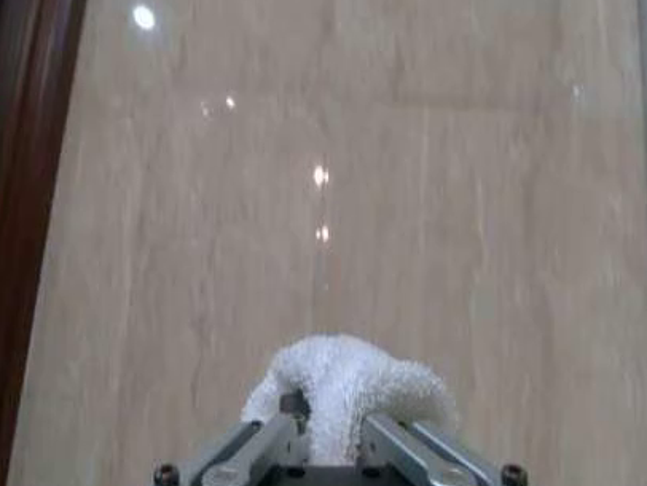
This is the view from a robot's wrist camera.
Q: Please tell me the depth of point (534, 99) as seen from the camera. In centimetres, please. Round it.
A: Somewhere near 52 cm.
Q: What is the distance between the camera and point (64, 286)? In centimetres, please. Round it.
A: Maybe 52 cm.
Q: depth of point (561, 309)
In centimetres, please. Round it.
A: Its depth is about 48 cm.
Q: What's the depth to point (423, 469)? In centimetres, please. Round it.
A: The camera is 14 cm from point (423, 469).
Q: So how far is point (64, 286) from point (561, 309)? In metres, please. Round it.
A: ~0.48 m
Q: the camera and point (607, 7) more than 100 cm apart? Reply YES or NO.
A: NO
